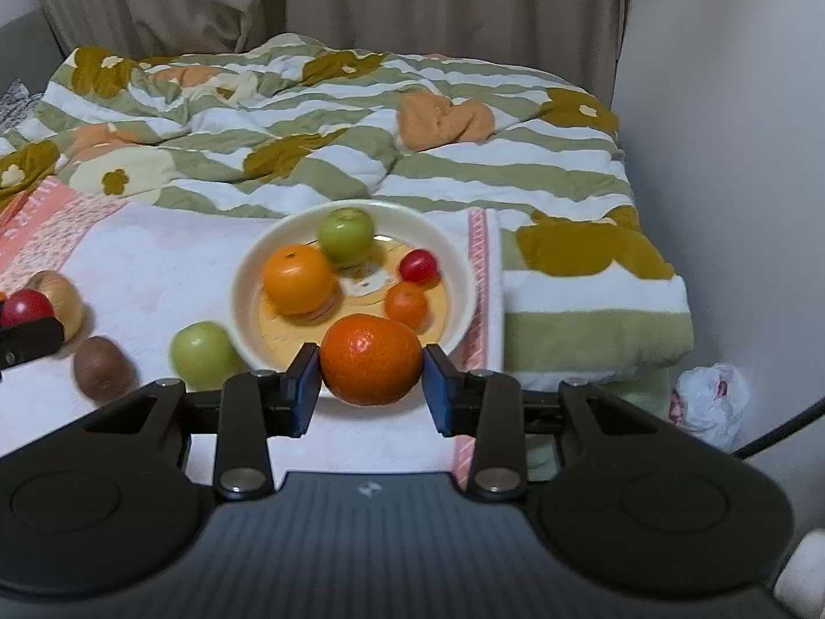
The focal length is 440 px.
Q: What's the camera depth reading for the yellow-red apple at column 63, row 298, in centimeters? Return JSON.
A: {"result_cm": 32.6}
Q: What's the camera depth reading for the kiwi, in centimeters? Return JSON.
A: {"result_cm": 29.0}
Q: What's the camera depth reading for the white plastic bag, in centimeters? Return JSON.
A: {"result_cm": 49.6}
Q: What's the camera depth reading for the cream bowl, in centimeters? Return JSON.
A: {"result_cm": 37.2}
Q: What's the camera depth reading for the orange mandarin, in centimeters? Return JSON.
A: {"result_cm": 12.8}
Q: What's the camera depth reading for the small orange fruit at column 406, row 303, in centimeters? Return JSON.
A: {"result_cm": 32.7}
Q: will need to grip the green apple at column 347, row 236, how wide is it
(in centimeters) Return JSON.
A: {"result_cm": 4.9}
